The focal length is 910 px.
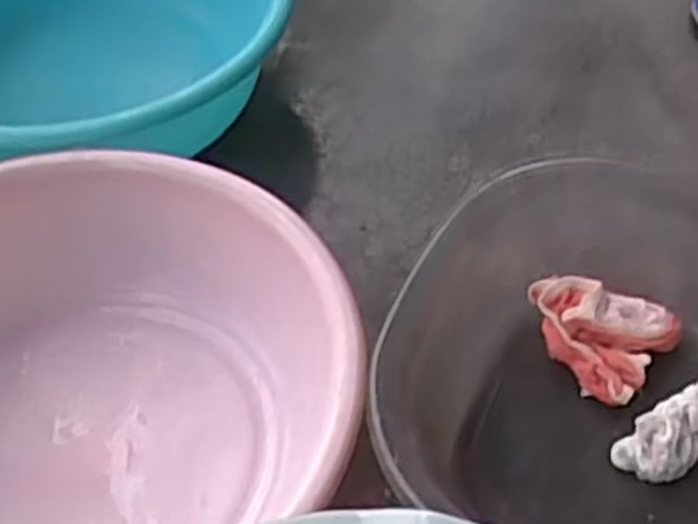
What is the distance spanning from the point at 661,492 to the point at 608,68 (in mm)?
421

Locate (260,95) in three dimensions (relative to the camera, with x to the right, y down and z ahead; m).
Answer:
(-0.074, -0.142, 0.799)

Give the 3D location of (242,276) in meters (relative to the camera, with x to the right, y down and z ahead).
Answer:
(-0.067, 0.009, 0.612)

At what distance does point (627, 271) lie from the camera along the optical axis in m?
0.660

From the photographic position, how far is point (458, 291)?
2.122 ft

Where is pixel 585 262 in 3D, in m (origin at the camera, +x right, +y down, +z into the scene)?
(0.174, 0.000, 0.656)

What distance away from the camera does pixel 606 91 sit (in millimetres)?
799

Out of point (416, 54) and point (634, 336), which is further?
point (416, 54)

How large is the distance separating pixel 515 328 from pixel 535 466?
0.102m

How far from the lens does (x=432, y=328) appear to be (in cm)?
64.7

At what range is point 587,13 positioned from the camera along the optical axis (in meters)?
0.888

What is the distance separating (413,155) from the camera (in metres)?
0.754

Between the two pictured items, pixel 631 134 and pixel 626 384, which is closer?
pixel 626 384

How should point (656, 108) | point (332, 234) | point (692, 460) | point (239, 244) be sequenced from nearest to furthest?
point (692, 460) < point (239, 244) < point (332, 234) < point (656, 108)

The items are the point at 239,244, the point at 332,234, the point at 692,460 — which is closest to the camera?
the point at 692,460

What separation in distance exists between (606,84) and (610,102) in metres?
0.027

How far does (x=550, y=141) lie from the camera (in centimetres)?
76.2

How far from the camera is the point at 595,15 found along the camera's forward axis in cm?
88.9

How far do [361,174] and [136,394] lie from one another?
0.248 m

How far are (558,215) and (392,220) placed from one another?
14.2 cm

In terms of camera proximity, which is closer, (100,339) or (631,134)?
(100,339)

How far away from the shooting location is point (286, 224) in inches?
23.15

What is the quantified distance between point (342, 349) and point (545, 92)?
0.403 m
